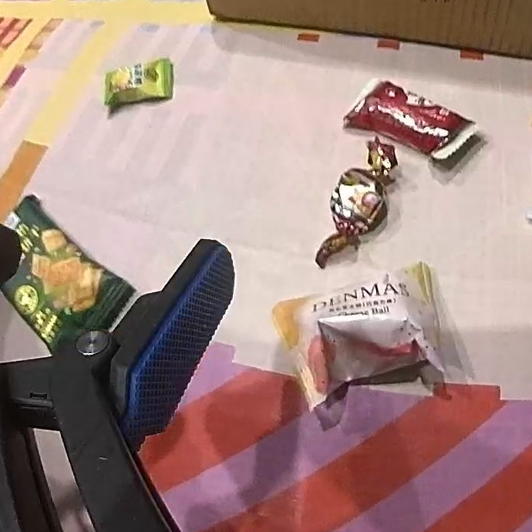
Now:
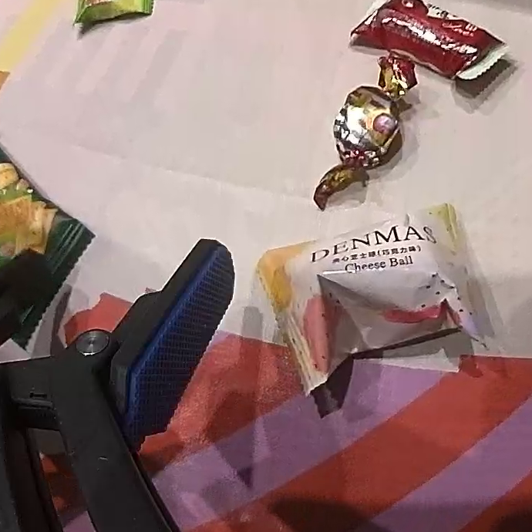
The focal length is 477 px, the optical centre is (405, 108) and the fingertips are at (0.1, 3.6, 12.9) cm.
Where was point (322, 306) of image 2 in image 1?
[321, 344]
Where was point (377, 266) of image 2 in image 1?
[362, 314]
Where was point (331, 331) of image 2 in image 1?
[329, 363]
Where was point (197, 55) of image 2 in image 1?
[214, 136]
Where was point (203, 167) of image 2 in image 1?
[224, 234]
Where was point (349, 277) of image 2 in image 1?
[341, 322]
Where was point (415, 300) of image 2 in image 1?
[392, 339]
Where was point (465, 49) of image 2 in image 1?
[438, 132]
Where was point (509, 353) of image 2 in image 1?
[474, 381]
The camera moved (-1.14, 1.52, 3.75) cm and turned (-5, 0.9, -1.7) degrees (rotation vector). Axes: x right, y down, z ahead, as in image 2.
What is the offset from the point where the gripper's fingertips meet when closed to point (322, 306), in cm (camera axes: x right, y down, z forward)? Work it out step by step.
In image 1: (321, 344)
Lens distortion: too large to triangulate
Depth ≈ 11.0 cm
Right of the camera ≈ -2.1 cm
Down from the camera ≈ 4.9 cm
Offset = (right, down, depth) − fingertips = (-2.1, 4.9, 11.0) − (0.1, 3.6, 12.9) = (-2.2, 1.3, -1.9) cm
Between the fingers? maybe
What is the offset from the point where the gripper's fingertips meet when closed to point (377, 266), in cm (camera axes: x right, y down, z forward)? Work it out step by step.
In image 1: (362, 314)
Lens distortion: too large to triangulate
Depth ≈ 11.5 cm
Right of the camera ≈ -0.7 cm
Down from the camera ≈ 4.0 cm
Offset = (right, down, depth) − fingertips = (-0.7, 4.0, 11.5) − (0.1, 3.6, 12.9) = (-0.8, 0.4, -1.4) cm
Between the fingers? yes
